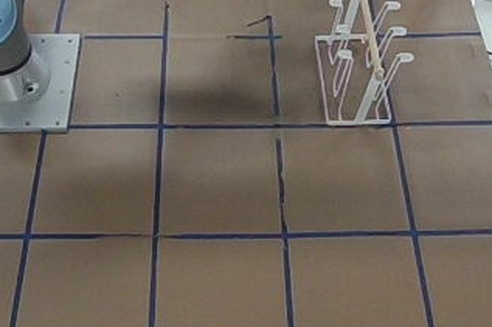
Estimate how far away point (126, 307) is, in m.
0.999
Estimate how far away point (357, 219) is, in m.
1.074
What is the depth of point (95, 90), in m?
1.227
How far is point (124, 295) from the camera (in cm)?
100.6
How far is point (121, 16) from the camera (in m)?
1.336
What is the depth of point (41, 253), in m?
1.049
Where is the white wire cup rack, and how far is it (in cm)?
(356, 73), 122.7 cm
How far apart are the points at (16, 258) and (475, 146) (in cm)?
91.3
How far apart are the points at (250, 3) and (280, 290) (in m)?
0.685
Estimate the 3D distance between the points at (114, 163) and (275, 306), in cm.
41.9
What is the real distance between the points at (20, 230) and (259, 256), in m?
0.447
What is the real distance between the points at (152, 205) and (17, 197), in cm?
26.3
